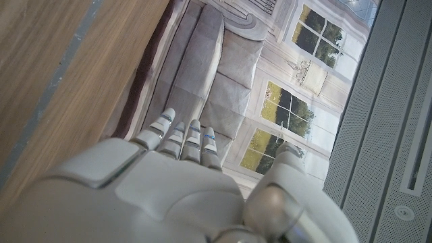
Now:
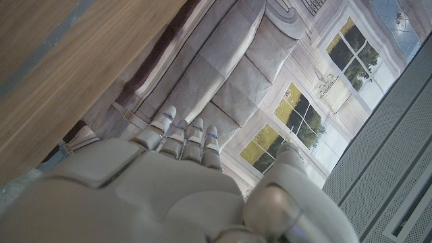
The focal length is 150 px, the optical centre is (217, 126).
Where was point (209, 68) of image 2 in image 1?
[187, 95]
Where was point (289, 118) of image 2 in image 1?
[277, 115]
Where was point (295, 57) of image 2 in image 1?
[266, 57]
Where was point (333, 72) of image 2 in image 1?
[305, 58]
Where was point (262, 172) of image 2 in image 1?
[264, 174]
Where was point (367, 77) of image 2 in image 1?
[337, 52]
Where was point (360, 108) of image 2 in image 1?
[340, 82]
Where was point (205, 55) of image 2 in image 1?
[180, 85]
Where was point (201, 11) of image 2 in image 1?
[165, 46]
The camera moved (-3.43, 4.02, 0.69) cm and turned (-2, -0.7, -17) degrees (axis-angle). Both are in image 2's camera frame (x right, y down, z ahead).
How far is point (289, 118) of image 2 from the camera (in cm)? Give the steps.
Match in image 1: (277, 115)
Lens distortion: small
With the camera's turn undone = (277, 115) rotated by (2, 0.7, 17) degrees = (281, 128)
Shift in y = 128 - 118 = 10 px
Pixels from centre = 128 - 126 = 2 px
Depth = (focal length * move down - pixels from centre * move ahead) / shift = (150 * 4.02 - 2 * 0.69) / 10 = (603 - 1.38) / 10 = 601.62 / 10 = 60.2 cm
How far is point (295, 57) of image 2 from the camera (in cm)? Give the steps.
Match in image 1: (266, 57)
Lens distortion: small, but non-square pixels can throw off triangulation
Depth by eye ~ 60.9 cm
